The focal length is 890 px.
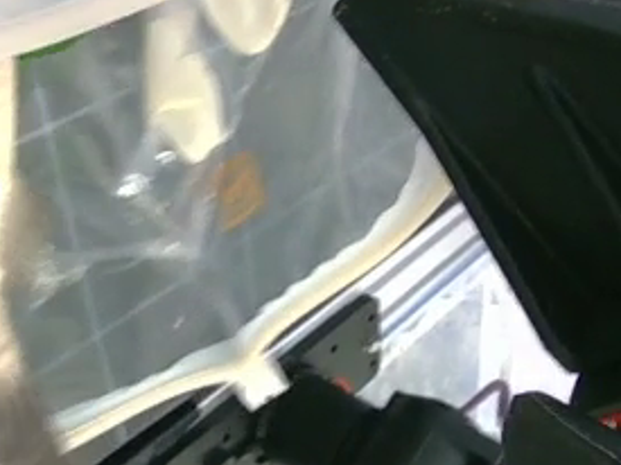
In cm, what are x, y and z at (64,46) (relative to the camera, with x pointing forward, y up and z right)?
(35.3, 7.4, -9.8)

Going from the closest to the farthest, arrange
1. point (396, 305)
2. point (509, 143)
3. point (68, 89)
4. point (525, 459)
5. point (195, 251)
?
1. point (525, 459)
2. point (509, 143)
3. point (68, 89)
4. point (195, 251)
5. point (396, 305)

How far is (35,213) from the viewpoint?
367 millimetres

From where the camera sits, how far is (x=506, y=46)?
0.153 metres

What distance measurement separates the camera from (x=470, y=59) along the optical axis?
157mm

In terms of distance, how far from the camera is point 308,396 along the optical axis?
0.518m

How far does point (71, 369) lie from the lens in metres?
0.410

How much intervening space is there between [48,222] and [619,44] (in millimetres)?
282

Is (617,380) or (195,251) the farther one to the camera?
(195,251)

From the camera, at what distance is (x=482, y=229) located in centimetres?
16.7

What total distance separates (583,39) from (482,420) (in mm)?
705

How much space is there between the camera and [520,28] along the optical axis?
150mm

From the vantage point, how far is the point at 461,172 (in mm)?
166

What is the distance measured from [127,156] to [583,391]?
0.902 ft

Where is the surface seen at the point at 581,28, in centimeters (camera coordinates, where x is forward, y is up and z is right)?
(14.5, 3.2, 4.3)

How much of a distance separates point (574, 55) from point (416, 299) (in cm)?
51.8

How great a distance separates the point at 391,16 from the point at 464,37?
1.4cm

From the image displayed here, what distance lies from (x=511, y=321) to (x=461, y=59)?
26.39 inches

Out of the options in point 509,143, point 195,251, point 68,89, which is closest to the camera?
point 509,143

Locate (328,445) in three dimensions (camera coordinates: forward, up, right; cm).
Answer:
(49.6, -12.1, 1.0)

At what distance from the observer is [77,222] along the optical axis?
386 mm

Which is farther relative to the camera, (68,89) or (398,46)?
(68,89)
